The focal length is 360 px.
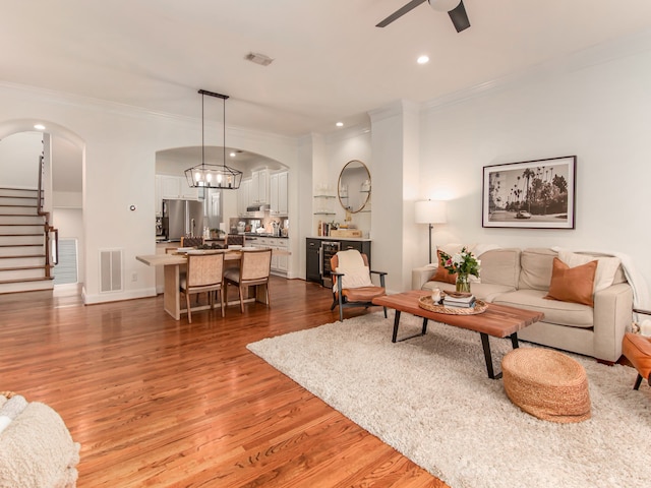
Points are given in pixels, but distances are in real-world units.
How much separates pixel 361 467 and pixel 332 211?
5864 millimetres

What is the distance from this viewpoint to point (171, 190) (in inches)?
373

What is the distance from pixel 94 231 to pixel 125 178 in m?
0.94

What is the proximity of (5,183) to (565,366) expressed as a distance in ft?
35.2

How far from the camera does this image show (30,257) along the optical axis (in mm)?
6625

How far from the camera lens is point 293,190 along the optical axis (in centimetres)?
766

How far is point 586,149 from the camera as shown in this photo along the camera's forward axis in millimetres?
3908

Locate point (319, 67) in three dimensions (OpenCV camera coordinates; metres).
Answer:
(-0.07, -2.07, 4.18)

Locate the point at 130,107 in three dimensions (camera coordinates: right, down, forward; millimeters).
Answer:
(-3021, -2122, 5508)

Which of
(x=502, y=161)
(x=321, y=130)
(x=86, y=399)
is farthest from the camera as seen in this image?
(x=321, y=130)

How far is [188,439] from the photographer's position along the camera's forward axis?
2076 mm

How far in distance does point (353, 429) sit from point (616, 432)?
1.55m

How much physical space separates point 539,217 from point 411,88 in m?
2.37

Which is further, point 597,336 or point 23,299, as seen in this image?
point 23,299

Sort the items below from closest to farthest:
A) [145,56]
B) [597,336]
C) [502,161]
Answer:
[597,336]
[145,56]
[502,161]

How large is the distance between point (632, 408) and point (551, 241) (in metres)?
2.26

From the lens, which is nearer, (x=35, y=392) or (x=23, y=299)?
(x=35, y=392)

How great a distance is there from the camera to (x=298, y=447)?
6.60 feet

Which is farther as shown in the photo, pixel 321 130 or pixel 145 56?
pixel 321 130

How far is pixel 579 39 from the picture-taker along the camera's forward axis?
11.7 ft

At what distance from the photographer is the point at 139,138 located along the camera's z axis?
5699 mm

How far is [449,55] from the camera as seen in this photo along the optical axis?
12.8 feet

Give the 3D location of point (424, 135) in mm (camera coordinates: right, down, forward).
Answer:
(1552, -1695, 5559)
